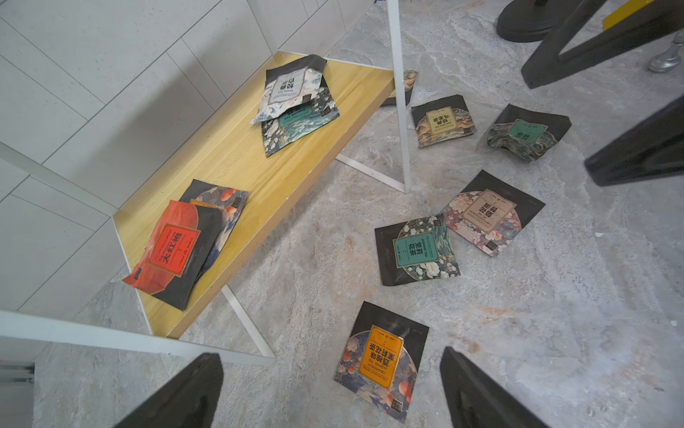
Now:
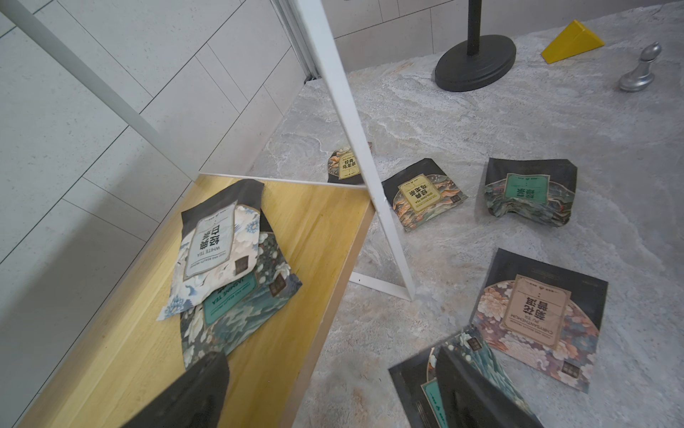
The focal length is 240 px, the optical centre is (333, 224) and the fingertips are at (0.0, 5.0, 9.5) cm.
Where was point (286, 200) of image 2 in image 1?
[339, 73]
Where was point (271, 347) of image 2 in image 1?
[315, 141]
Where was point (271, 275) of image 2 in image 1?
[322, 107]
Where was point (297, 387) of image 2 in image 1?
[322, 161]
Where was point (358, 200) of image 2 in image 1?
[385, 77]
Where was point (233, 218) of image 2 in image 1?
[303, 75]
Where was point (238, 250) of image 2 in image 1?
[305, 91]
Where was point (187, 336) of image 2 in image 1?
[266, 134]
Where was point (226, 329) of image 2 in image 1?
[292, 128]
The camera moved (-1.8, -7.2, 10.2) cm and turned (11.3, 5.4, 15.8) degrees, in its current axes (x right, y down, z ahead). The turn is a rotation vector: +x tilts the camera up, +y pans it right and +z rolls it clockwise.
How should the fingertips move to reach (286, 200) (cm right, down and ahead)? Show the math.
In image 1: (339, 73)
Lens distortion: small, but non-square pixels can throw off triangulation
Depth ≈ 15.8 cm
Right of the camera = (x − centre x) × depth ÷ focal length = (286 − 333) × 15.8 ÷ 240 = -3.1 cm
Down from the camera = (y − centre y) × depth ÷ focal length = (200 − 224) × 15.8 ÷ 240 = -1.6 cm
From the fingertips = (right, down, depth) − fingertips = (-3.1, -1.6, 15.8) − (0.0, 5.0, 9.5) = (-3.1, -6.6, 6.3) cm
Is that point where the fingertips would close? no
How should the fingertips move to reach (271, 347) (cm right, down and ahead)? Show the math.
In image 1: (315, 141)
Lens distortion: small, but non-square pixels can throw off triangulation
Depth ≈ 10.9 cm
Right of the camera ≈ -2.8 cm
Down from the camera ≈ 5.2 cm
From the fingertips = (right, down, depth) − fingertips = (-2.8, 5.2, 10.9) − (0.0, 5.0, 9.5) = (-2.8, 0.2, 1.4) cm
Is that point where the fingertips would close? maybe
